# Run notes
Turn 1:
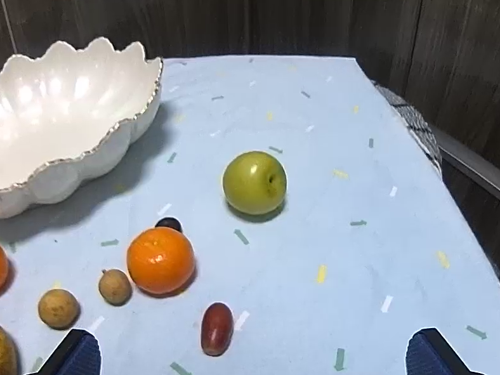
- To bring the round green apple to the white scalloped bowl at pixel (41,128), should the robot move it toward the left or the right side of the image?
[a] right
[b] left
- [b] left
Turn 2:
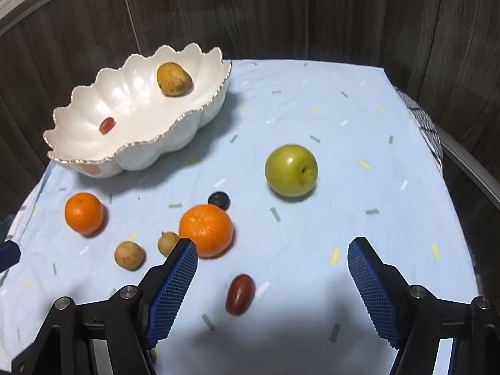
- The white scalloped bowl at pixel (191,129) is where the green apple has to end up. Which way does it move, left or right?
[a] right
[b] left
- [b] left
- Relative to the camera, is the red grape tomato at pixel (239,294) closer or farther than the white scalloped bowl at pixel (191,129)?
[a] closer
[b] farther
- [a] closer
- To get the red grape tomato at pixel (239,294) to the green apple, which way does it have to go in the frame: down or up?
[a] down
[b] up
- [b] up
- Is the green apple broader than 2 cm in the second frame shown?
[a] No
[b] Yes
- [b] Yes
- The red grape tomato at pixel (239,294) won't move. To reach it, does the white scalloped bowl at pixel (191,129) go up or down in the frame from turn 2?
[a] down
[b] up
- [a] down
